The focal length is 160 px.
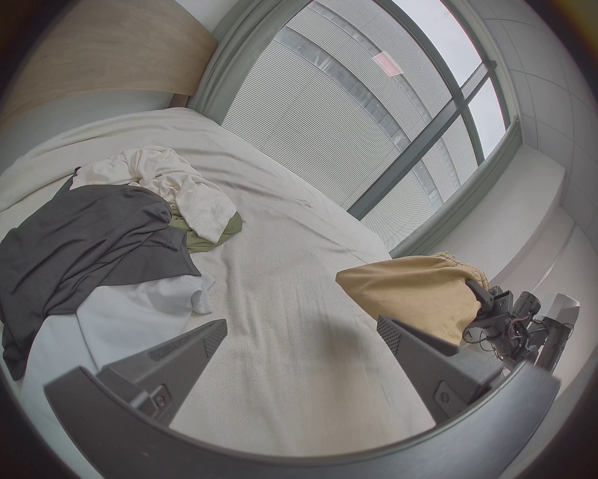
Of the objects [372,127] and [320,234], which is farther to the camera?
[372,127]

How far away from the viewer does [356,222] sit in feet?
4.19

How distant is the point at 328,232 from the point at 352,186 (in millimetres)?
881

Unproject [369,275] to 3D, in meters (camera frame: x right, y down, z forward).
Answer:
(0.118, 0.060, 0.254)

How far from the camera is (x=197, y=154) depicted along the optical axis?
1.463 ft

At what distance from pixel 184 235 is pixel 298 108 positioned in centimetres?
116.2

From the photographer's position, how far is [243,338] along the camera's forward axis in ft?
0.70

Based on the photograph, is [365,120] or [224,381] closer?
[224,381]

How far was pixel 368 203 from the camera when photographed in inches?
53.83

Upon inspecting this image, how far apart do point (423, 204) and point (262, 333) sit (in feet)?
6.13

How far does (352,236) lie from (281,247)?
58.1cm

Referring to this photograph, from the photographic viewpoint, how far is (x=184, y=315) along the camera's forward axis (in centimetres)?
17.3

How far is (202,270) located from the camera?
0.24 meters

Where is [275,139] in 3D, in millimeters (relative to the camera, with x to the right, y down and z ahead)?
(-168, -726, 1046)

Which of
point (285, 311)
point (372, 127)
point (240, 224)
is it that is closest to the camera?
point (285, 311)

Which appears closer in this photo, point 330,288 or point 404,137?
point 330,288

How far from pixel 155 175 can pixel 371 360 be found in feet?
2.05

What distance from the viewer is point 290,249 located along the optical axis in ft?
1.43

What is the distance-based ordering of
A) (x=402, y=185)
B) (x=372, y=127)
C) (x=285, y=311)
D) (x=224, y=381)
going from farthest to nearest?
(x=402, y=185) > (x=372, y=127) > (x=285, y=311) > (x=224, y=381)

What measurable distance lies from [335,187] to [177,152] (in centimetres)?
120.4

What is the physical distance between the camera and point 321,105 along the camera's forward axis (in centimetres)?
93.0

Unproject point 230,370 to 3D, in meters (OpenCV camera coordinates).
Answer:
(-0.092, 0.174, 0.168)

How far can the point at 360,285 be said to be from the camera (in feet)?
0.81
